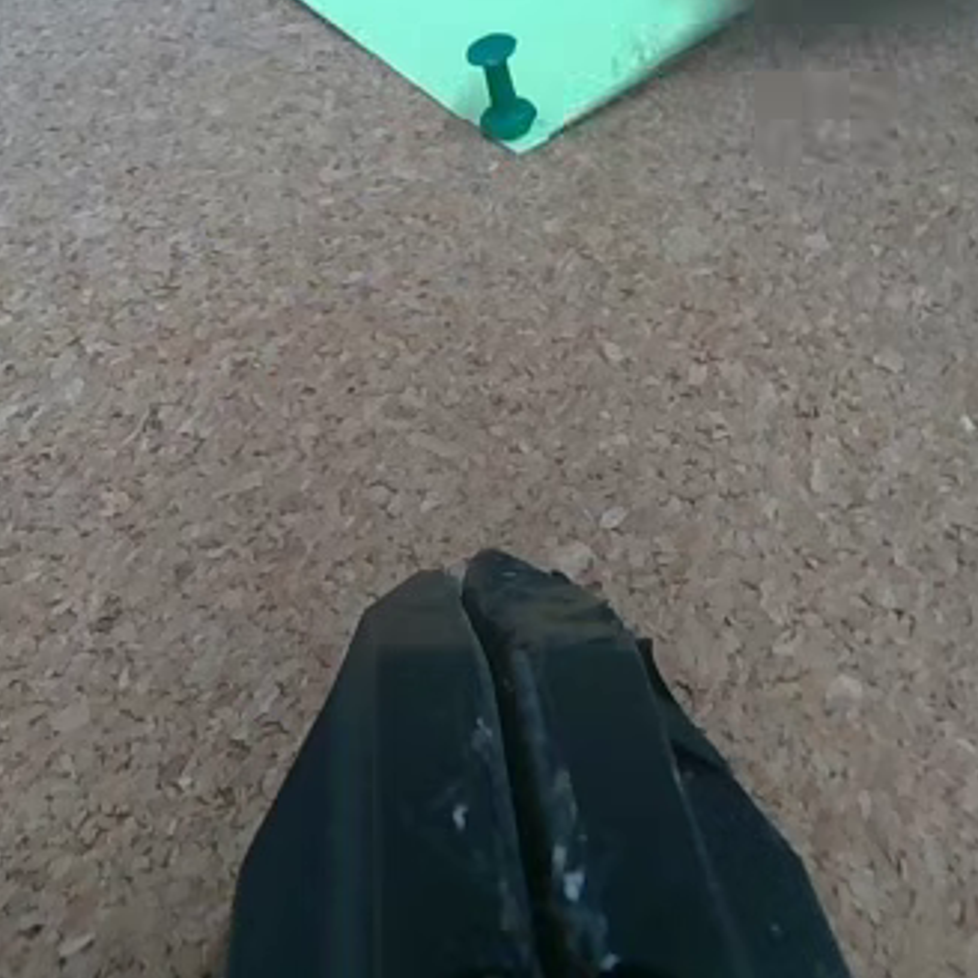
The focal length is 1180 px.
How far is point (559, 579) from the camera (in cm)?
9.9
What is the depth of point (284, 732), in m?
0.099
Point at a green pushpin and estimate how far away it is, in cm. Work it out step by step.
Location: (508, 120)
Opposite edges: (493, 34), (511, 140)
Apparent size = √((511 − 493)² + (140 − 34)²) = 108 px
Actual size ≈ 1.4 cm
Distance from the camera = focal length × actual size / apparent size = 1180 × 1.4 / 108 = 15.3 cm
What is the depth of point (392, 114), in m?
0.162
